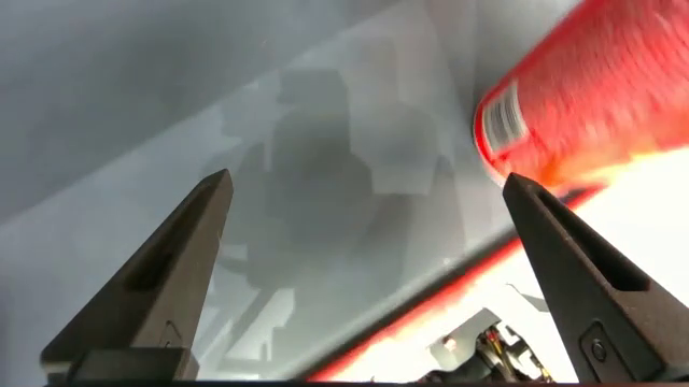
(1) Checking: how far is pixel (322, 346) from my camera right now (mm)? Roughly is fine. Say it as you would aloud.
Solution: one hundred seventy-one millimetres
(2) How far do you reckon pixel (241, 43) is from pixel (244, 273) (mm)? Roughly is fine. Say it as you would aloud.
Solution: one hundred twenty-seven millimetres
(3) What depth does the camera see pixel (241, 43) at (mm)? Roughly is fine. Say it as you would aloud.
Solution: one hundred ninety-eight millimetres
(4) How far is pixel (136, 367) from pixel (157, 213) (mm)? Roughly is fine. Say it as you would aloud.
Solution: one hundred thirty-seven millimetres
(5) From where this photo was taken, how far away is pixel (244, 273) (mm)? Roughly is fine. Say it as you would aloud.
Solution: one hundred seventy-seven millimetres
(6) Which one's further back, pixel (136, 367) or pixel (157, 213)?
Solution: pixel (157, 213)
